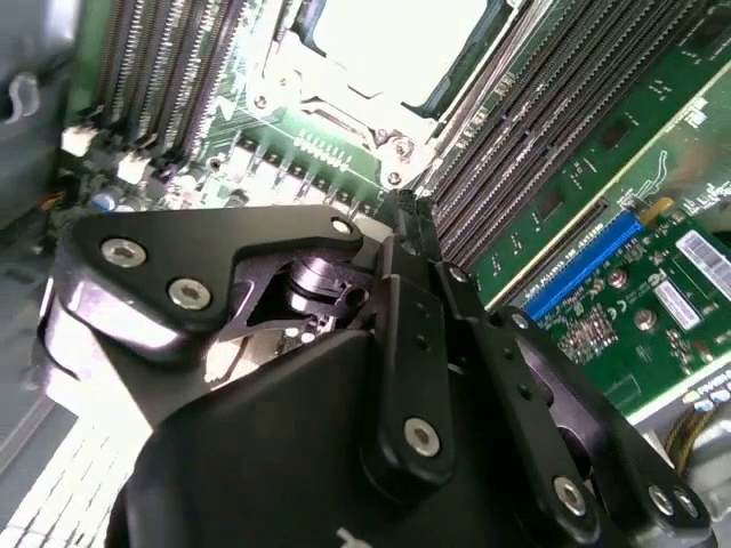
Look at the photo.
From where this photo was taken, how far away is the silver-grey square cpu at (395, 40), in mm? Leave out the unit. 141
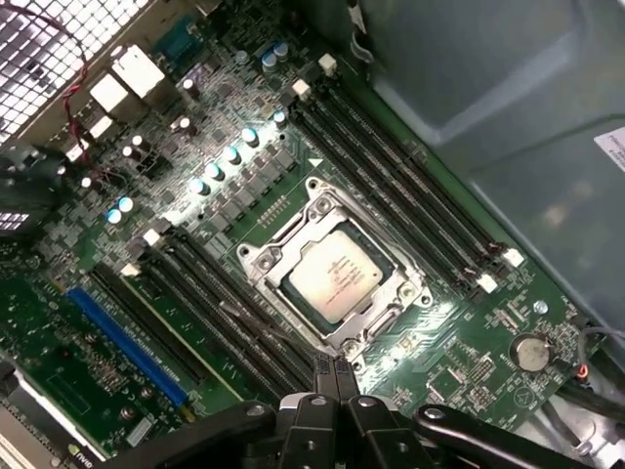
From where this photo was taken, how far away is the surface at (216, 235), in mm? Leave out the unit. 226
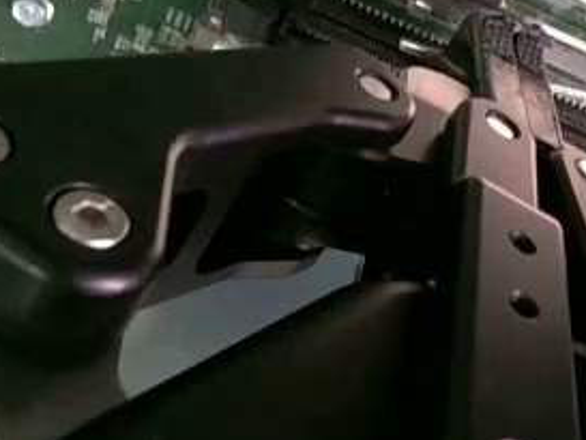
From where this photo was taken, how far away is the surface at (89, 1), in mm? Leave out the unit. 172
